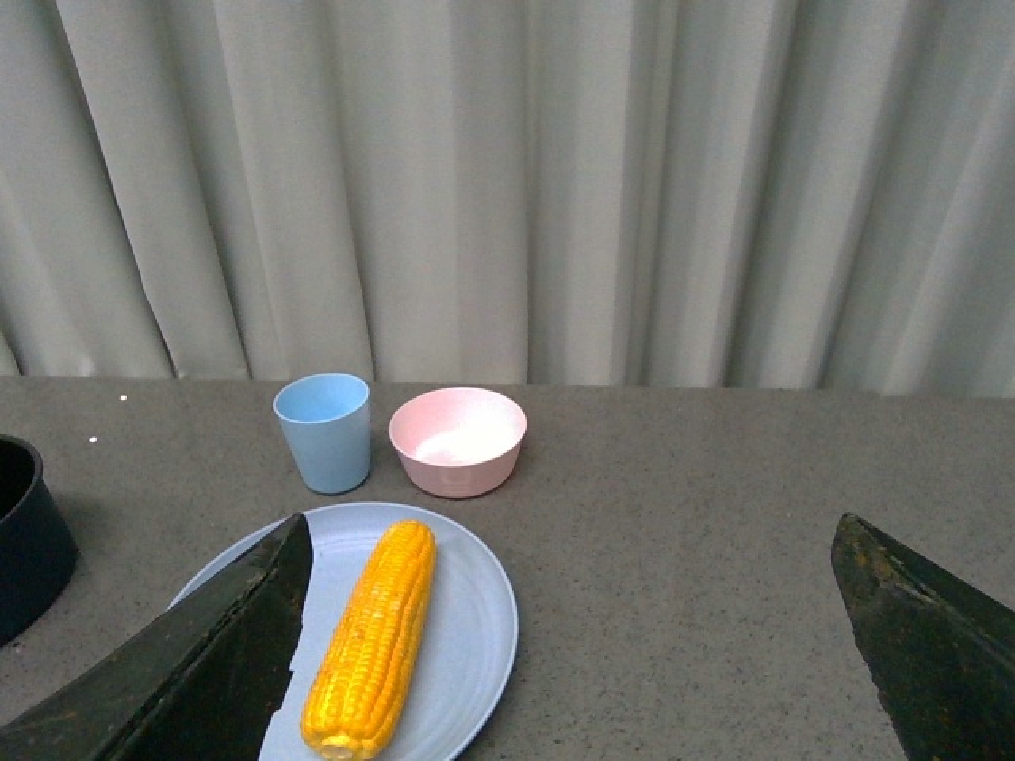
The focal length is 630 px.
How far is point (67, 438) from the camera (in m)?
0.620
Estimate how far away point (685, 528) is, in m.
0.500
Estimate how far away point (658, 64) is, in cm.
56.5
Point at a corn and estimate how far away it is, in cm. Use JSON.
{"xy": [360, 685], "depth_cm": 33.2}
